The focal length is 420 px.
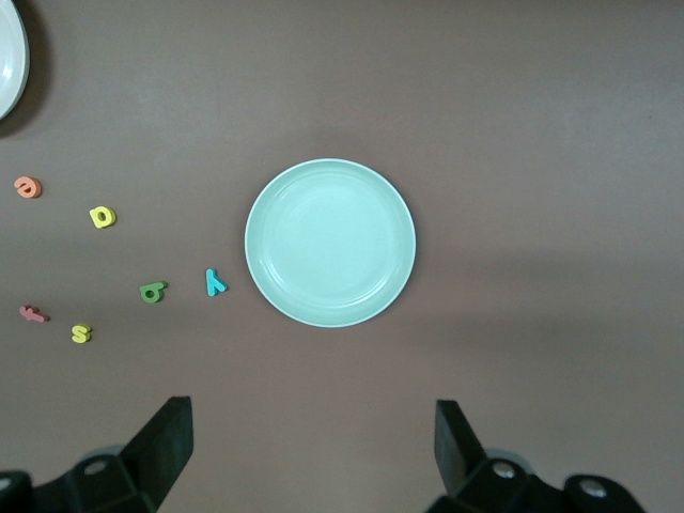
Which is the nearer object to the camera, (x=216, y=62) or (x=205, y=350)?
(x=216, y=62)

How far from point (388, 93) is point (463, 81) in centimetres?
8.4

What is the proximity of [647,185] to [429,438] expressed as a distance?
41.1 centimetres

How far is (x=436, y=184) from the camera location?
483 millimetres

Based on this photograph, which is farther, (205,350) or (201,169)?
(205,350)

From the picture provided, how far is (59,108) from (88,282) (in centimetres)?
21.5

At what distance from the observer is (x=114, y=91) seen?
1.573 ft

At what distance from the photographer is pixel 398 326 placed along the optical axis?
52.3 cm

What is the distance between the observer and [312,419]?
55.8 centimetres

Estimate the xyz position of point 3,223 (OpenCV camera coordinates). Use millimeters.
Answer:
(-433, -44, 521)

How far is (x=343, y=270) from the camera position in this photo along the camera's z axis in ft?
1.659

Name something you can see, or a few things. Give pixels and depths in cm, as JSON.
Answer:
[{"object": "green plate", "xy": [329, 244], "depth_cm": 49.9}, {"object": "olive-green letter", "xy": [153, 291], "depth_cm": 52.2}, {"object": "yellow stemmed letter", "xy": [103, 217], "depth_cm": 51.2}]

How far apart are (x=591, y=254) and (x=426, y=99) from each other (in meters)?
0.269

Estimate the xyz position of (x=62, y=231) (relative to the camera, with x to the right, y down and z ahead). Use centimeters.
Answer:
(-35.7, -3.4, 51.9)

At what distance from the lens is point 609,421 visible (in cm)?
53.5

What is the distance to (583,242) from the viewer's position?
489 mm

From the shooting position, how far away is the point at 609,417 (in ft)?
1.752
